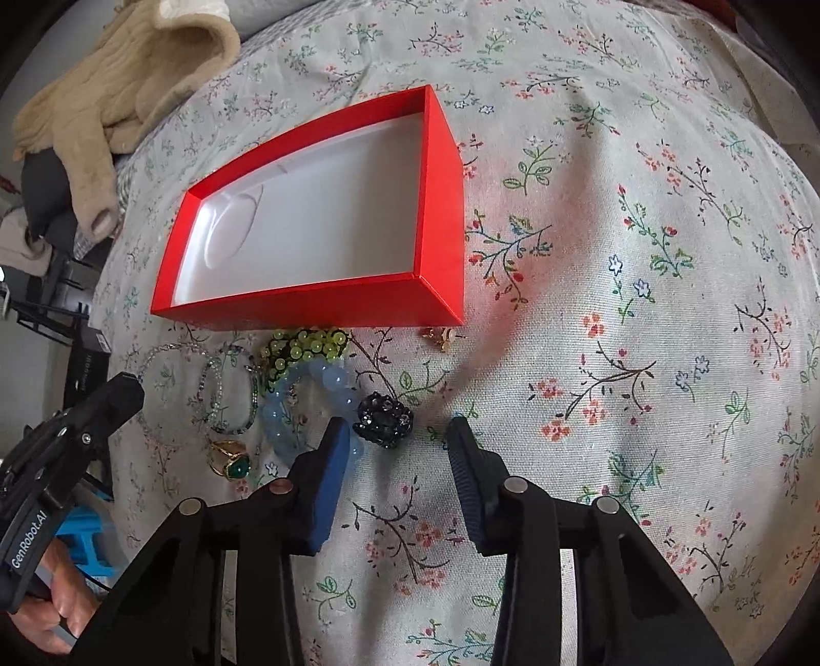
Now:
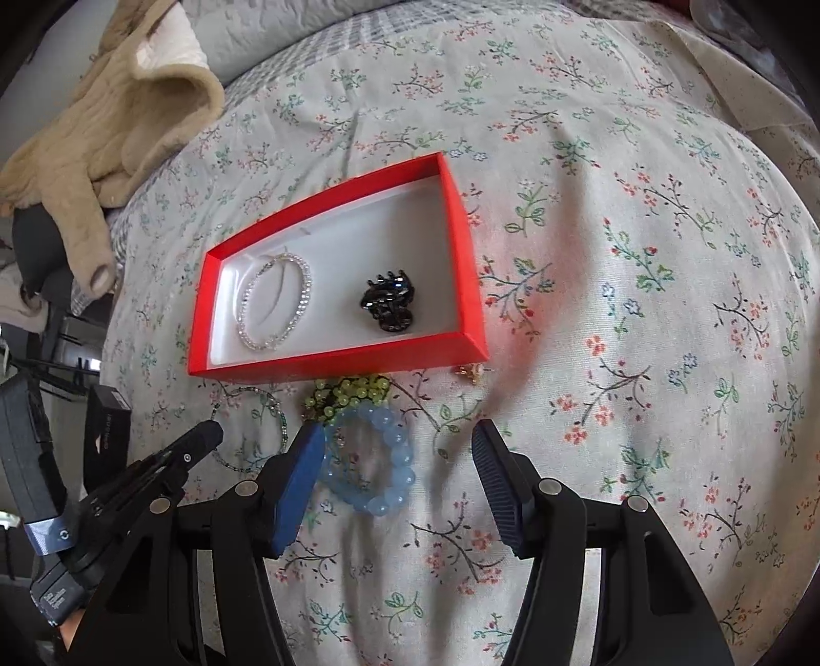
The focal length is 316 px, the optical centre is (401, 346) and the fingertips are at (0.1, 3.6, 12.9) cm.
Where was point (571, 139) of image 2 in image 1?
[590, 104]
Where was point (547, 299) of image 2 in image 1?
[541, 264]
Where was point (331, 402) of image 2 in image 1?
[285, 354]
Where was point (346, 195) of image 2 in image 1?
[327, 130]
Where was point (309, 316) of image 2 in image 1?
[272, 257]
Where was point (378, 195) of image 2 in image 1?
[359, 131]
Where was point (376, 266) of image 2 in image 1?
[347, 206]
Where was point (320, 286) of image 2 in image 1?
[289, 227]
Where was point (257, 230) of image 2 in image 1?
[236, 166]
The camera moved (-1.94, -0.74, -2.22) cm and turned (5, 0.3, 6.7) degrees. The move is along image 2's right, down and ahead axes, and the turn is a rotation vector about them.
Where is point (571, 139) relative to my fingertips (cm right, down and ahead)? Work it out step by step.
In image 1: (590, 104)
Lens distortion: too large to triangulate
Estimated depth: about 16.2 cm
Right of the camera: about 11.9 cm
Down from the camera: about -14.6 cm
Offset = (right, down, depth) - fingertips = (11.9, -14.6, 16.2) - (0.1, 3.6, 12.9) = (11.8, -18.2, 3.3) cm
If I closed now, would that point be between the fingertips? no
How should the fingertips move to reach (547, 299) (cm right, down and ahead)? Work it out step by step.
In image 1: (541, 264)
Lens distortion: too large to triangulate
Estimated depth: about 15.2 cm
Right of the camera: about 7.6 cm
Down from the camera: about -2.5 cm
Offset = (right, down, depth) - fingertips = (7.6, -2.5, 15.2) - (0.1, 3.6, 12.9) = (7.5, -6.1, 2.3) cm
If I closed now, would that point be between the fingertips? no
